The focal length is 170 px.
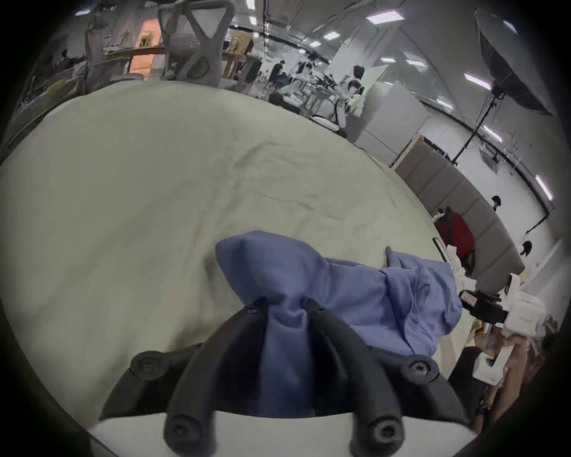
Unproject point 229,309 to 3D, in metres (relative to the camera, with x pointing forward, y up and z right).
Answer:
(0.109, -0.058, -0.040)

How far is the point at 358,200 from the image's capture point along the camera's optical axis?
34.1cm

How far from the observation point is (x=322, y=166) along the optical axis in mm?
372

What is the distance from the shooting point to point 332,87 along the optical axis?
1910 mm

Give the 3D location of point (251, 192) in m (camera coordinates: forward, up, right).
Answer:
(0.200, 0.045, -0.042)

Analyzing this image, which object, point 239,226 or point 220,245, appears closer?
point 220,245

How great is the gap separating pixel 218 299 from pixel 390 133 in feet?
11.598

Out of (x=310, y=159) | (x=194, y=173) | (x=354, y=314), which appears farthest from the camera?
(x=310, y=159)

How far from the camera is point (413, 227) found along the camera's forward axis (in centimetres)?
44.2

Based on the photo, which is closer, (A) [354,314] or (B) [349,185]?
(A) [354,314]

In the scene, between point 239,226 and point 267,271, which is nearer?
point 267,271

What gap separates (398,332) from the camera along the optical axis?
0.142 metres

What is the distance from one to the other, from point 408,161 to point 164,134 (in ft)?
4.468

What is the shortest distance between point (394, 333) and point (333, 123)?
301.4 cm

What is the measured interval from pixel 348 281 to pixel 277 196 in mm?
135

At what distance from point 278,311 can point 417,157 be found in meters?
1.328

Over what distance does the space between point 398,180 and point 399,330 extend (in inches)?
39.03

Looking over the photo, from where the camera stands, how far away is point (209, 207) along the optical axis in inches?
6.20

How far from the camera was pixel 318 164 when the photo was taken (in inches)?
14.50

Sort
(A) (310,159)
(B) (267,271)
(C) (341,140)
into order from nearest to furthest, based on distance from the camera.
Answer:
(B) (267,271)
(A) (310,159)
(C) (341,140)

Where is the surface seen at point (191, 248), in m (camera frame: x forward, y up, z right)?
(0.123, -0.016, -0.076)

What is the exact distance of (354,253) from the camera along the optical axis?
0.214m

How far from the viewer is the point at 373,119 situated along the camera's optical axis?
228.7cm
